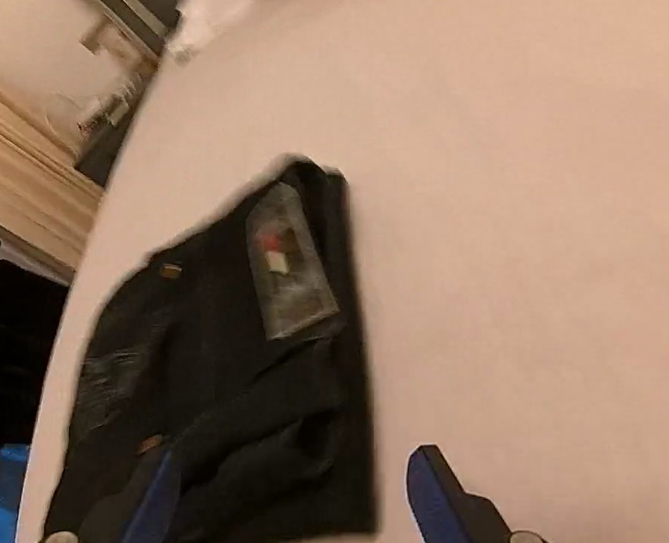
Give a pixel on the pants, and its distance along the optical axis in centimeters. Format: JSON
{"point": [231, 376], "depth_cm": 24.5}
